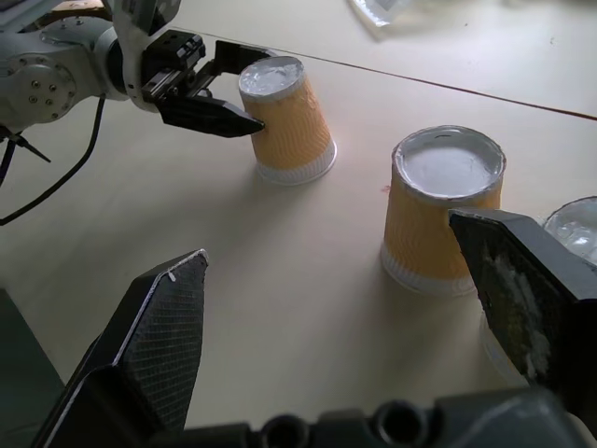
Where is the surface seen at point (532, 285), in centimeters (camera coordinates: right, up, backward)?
(4.4, -1.1, -6.7)

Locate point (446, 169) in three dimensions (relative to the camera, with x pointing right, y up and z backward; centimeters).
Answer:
(7.7, 2.7, -18.5)

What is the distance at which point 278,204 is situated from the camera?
0.300 meters

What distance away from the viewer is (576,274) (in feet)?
0.203

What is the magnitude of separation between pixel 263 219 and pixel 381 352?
0.437 ft

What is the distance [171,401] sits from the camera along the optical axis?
0.072 metres

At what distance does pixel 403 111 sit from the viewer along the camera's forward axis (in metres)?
0.351

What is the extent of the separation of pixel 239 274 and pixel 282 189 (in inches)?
3.38

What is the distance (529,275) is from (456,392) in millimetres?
159

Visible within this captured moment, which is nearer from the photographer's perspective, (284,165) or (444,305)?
(444,305)

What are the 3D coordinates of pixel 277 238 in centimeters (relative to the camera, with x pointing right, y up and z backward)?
(-1.2, -1.1, -27.9)

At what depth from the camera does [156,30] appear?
0.881ft

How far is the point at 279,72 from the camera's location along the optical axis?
0.274 m

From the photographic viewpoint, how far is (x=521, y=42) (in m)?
0.397

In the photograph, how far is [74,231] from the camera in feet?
1.053

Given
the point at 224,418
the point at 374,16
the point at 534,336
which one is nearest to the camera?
the point at 534,336

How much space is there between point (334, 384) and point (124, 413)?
0.543ft

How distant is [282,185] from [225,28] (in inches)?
13.16

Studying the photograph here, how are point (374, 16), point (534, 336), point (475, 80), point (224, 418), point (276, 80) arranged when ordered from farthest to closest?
point (374, 16)
point (475, 80)
point (276, 80)
point (224, 418)
point (534, 336)

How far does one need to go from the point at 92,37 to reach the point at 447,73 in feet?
1.079

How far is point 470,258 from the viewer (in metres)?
0.091

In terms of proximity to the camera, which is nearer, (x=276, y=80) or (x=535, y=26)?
(x=276, y=80)

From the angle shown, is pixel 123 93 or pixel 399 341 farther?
pixel 123 93
